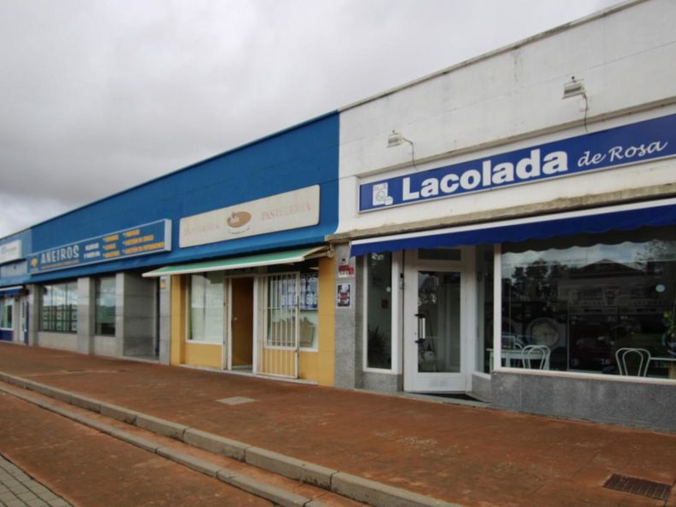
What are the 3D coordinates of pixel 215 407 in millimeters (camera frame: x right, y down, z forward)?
(-1970, 2477, 8808)

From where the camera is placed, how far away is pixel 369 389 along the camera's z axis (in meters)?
10.3

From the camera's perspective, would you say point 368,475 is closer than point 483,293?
Yes

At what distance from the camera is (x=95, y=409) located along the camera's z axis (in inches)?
362

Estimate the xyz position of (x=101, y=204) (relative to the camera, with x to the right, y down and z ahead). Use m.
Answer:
(-8.81, -1.84, 20.44)

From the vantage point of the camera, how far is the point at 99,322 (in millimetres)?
20428

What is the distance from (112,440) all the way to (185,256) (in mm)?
8289

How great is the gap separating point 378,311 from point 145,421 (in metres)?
4.55

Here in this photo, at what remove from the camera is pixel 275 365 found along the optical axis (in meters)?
12.5

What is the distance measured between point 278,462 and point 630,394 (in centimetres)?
456

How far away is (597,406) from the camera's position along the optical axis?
7.23 m

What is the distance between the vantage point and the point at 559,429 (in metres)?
6.85

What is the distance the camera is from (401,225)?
9.60 m

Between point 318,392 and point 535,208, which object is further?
point 318,392

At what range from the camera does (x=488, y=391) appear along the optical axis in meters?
9.03

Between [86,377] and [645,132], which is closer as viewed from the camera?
[645,132]

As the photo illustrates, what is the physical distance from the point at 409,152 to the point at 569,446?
5.63 metres

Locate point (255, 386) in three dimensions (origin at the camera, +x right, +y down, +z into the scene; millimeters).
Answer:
(-1684, 2709, 11173)

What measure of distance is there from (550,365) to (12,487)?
6.87 m

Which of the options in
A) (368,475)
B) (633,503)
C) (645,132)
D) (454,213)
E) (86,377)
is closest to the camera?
(633,503)

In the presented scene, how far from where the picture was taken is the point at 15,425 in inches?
327

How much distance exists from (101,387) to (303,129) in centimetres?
690

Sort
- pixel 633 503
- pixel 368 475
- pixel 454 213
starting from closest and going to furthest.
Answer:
1. pixel 633 503
2. pixel 368 475
3. pixel 454 213
